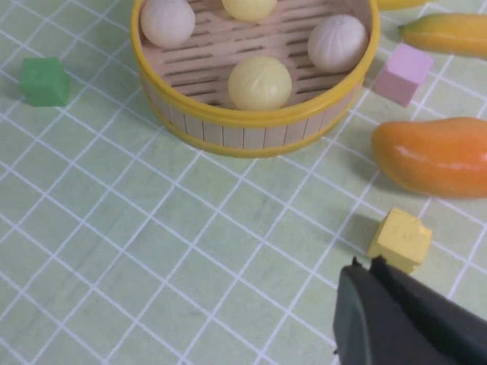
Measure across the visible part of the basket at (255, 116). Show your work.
True size: about 19.4 cm
Edge pixels: (140, 75), (365, 75)
Apparent size = 365 - 140 = 225 px
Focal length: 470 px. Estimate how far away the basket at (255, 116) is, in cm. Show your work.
Depth = focal length * true size / apparent size = 470 * 19.4 / 225 = 40.5 cm
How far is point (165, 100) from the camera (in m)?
0.418
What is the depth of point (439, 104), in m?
0.441
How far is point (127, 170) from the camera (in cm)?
45.5
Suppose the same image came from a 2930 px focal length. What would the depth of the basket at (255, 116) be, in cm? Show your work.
Depth = focal length * true size / apparent size = 2930 * 19.4 / 225 = 252.6 cm
